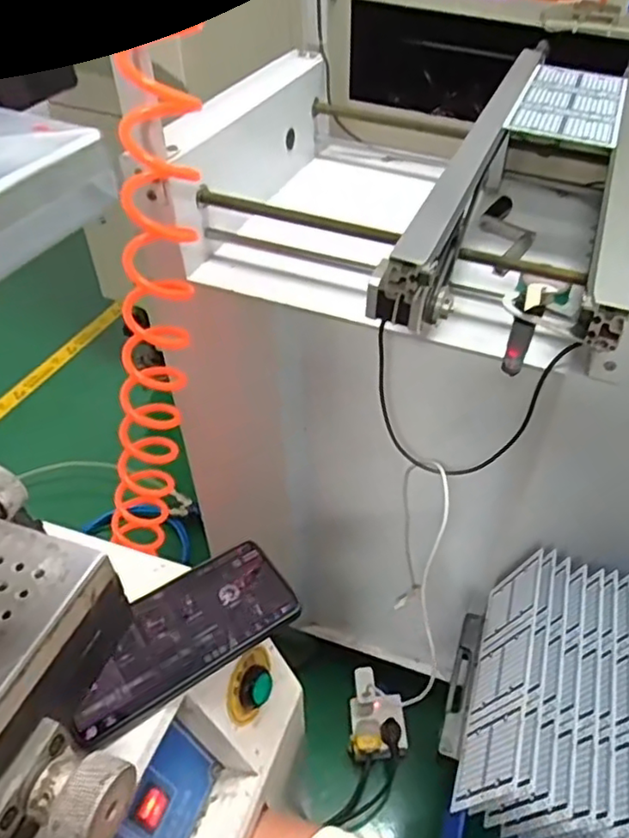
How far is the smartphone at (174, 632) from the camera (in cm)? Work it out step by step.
Opposite edges: (74, 727), (289, 584)
Physical size across the view ≈ 18.0 cm
Apparent size = √((289 - 74)² + (727 - 584)²) = 258 px
Focal length ≈ 630 px
Depth = focal length · physical size / apparent size = 630 · 18.0 / 258 = 44.0 cm
